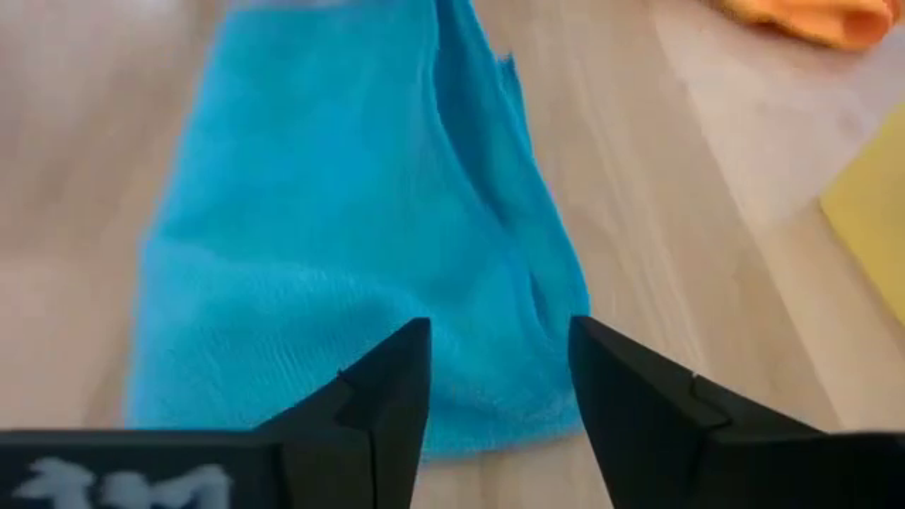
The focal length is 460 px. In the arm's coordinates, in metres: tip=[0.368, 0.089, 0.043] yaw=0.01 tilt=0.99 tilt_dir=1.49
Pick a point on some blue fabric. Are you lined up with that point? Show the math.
Blue fabric: pixel (357, 217)
Spot straight below the gripper: (465, 404)
Gap right in the image ≈ -0.044 m
Gap up in the image ≈ 0.073 m
Image right, in the arm's axes = (cos(yaw), sin(yaw)) = (cos(0.01), sin(0.01)) = (1.000, 0.010)
Image up, in the arm's axes = (-sin(yaw), cos(yaw)) = (-0.010, 1.000)
Move = gap right * image right + gap up * image up = -0.044 * (1.000, 0.010) + 0.073 * (-0.010, 1.000) = (-0.045, 0.073) m
Goal = tip + move = (0.368, 0.089) + (-0.045, 0.073) = (0.323, 0.162) m
Length of the move = sqrt((-0.045)^2 + 0.073^2) = 0.086 m
Lined up (within 0.02 m)? 0.086 >= 0.02, so no
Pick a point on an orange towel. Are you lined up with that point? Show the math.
Orange towel: pixel (843, 23)
Spot straight below the gripper: (465, 404)
Gap right in the image ≈ 0.295 m
Gap up in the image ≈ 0.303 m
Image right, in the arm's axes = (cos(yaw), sin(yaw)) = (cos(0.01), sin(0.01)) = (1.000, 0.010)
Image up, in the arm's axes = (-sin(yaw), cos(yaw)) = (-0.010, 1.000)
Move = gap right * image right + gap up * image up = 0.295 * (1.000, 0.010) + 0.303 * (-0.010, 1.000) = (0.292, 0.306) m
Goal = tip + move = (0.368, 0.089) + (0.292, 0.306) = (0.660, 0.395) m
Length of the move = sqrt(0.292^2 + 0.306^2) = 0.423 m
Lined up (within 0.02 m)? 0.423 >= 0.02, so no
